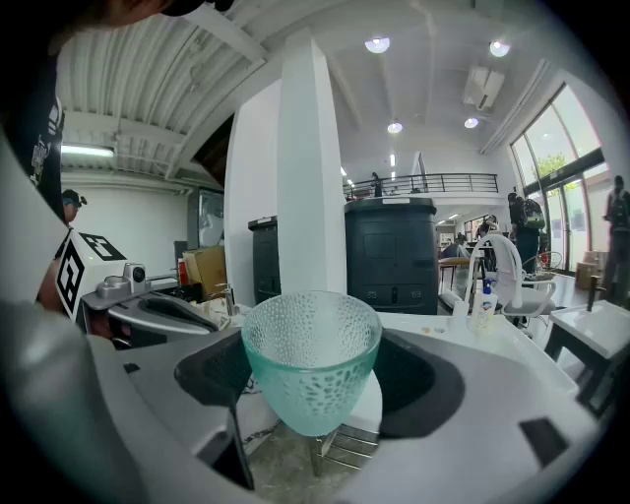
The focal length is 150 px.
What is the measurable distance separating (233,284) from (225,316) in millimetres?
534

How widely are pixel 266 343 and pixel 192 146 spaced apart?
2.655 meters

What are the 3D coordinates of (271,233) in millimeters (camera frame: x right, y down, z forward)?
(-310, -138, 1006)

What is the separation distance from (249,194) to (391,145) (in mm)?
5612

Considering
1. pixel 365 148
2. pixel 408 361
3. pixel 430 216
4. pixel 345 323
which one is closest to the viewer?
pixel 408 361

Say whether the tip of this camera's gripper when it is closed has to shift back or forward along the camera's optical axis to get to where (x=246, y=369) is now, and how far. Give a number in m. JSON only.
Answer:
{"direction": "back", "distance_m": 0.038}

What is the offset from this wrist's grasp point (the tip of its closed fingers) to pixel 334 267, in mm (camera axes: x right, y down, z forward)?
(76, -2, 443)

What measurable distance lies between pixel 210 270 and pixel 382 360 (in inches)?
54.03

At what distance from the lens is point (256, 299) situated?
114.3 cm

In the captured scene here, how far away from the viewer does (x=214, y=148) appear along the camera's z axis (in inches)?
63.90

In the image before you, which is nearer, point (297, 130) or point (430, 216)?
point (297, 130)

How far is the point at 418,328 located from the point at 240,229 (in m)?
1.344

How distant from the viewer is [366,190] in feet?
16.637

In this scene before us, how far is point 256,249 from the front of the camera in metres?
1.098

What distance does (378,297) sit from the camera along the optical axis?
2.294ft

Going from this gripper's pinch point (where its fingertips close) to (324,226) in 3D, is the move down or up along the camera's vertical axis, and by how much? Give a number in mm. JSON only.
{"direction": "up", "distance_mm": 141}

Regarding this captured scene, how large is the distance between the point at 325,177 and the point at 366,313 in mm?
504

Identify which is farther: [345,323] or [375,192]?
[375,192]

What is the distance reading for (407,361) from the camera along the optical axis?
52 mm

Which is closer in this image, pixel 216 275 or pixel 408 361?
pixel 408 361

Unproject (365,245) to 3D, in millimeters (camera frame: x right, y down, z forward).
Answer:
(244, -39, 706)

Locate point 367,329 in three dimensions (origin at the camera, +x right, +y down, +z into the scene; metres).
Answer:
(0.031, 0.045, 0.081)

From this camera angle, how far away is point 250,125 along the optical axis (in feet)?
3.794

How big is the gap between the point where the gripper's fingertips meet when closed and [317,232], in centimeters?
40.6

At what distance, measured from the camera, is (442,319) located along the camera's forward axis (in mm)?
465

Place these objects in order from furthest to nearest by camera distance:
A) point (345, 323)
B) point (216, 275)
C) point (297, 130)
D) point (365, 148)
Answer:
point (365, 148)
point (216, 275)
point (297, 130)
point (345, 323)

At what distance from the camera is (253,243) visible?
110.8 cm
